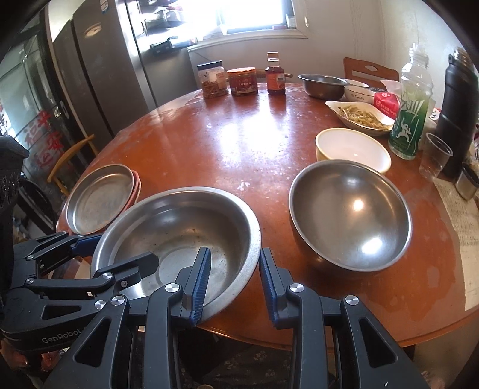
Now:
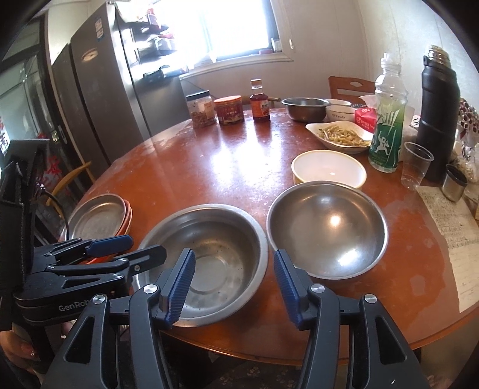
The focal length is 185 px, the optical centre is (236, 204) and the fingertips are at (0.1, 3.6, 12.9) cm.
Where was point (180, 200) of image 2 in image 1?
[191, 172]
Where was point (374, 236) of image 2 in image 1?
[396, 226]
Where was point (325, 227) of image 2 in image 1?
[348, 210]
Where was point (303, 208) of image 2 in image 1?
[326, 188]
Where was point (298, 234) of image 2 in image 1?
[320, 215]
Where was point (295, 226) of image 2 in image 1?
[316, 205]
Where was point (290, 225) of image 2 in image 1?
[312, 204]
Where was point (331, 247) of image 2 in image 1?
[353, 233]
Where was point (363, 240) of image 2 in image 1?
[386, 229]
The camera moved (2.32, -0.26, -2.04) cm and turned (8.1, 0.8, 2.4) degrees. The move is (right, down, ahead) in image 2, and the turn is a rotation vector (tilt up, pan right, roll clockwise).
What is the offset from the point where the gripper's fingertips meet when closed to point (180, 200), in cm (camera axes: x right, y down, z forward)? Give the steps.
Same point in image 1: (191, 172)
Lens distortion: small
With the camera's turn undone = (191, 172) rotated by (-8.1, -0.8, -2.4) degrees = (188, 200)
Shift in x = 188 − 180 = 8 px, too small to triangulate
Estimated depth ≈ 32.0 cm
Right of the camera ≈ -10.0 cm
Down from the camera ≈ -0.7 cm
From the fingertips = (right, down, depth) − fingertips = (-10.0, -0.7, 32.0) − (0.1, 3.6, 12.9) = (-10.1, -4.3, 19.1) cm
Between the fingers? no
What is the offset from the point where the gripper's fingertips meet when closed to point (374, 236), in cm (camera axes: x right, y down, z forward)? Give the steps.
Same point in image 1: (396, 226)
Lens distortion: too large to triangulate
Estimated depth ≈ 13.6 cm
Right of the camera ≈ 12.9 cm
Down from the camera ≈ 3.0 cm
From the fingertips = (right, down, depth) − fingertips = (12.9, 3.0, 13.6) − (0.1, 3.6, 12.9) = (12.8, -0.6, 0.7) cm
Between the fingers? no
